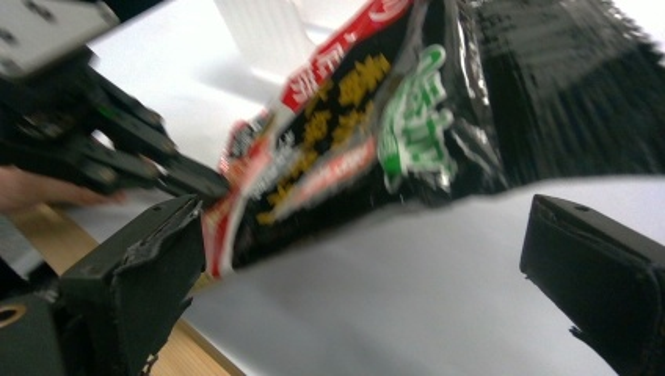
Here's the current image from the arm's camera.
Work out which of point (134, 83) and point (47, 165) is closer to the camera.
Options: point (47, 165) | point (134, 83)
point (47, 165)
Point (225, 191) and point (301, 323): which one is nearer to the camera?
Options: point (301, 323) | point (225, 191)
point (301, 323)
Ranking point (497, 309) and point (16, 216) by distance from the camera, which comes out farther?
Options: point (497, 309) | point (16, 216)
point (16, 216)
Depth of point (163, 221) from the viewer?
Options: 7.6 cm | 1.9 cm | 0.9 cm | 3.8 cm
7.6 cm
